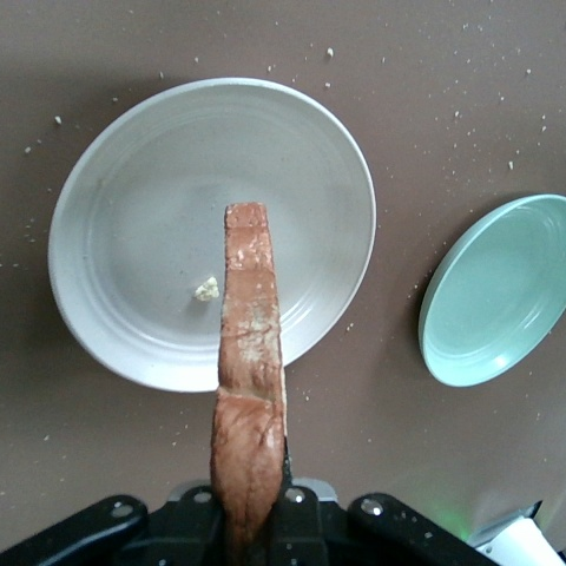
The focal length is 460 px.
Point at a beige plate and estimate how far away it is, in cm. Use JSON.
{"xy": [118, 224], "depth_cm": 25.6}
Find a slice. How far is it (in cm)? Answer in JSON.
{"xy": [250, 401], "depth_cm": 12.3}
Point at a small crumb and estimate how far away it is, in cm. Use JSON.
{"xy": [208, 288], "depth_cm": 30.1}
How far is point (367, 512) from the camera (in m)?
0.107
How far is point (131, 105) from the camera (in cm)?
23.7
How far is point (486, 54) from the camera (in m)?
0.319
